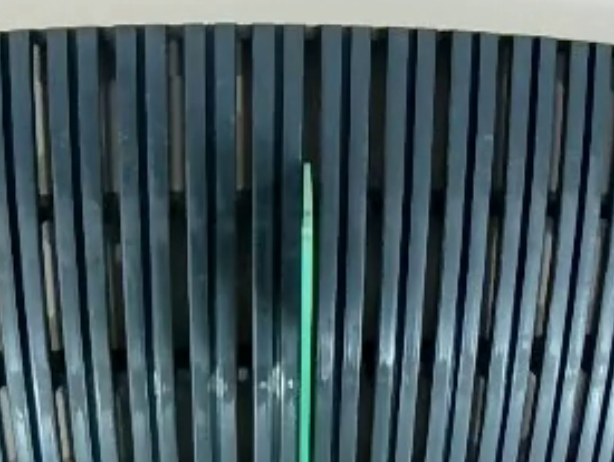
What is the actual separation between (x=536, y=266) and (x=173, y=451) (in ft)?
0.355

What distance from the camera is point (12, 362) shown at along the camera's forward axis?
19.2 centimetres

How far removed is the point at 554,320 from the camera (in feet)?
0.688

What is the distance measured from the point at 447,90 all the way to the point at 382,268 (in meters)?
0.048

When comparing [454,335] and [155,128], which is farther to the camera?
[454,335]

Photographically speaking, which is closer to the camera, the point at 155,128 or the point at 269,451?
the point at 155,128

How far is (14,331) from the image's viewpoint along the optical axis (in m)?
0.190

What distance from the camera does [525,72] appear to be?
19.5cm

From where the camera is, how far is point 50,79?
178 millimetres

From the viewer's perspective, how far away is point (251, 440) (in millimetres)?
208

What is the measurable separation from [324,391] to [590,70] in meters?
0.110

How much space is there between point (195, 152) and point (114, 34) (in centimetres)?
3.4

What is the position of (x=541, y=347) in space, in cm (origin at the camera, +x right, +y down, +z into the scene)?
(6.5, 3.1, 21.4)

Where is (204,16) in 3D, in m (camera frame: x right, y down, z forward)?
(-0.026, -0.056, 0.201)

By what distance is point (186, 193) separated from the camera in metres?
0.189

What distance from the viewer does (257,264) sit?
0.195 m

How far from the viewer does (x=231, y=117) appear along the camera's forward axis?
186 millimetres

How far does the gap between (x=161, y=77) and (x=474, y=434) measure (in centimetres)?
12.9

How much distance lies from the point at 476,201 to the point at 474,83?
0.030 meters

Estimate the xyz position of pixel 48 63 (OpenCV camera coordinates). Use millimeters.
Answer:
(-60, -40, 177)
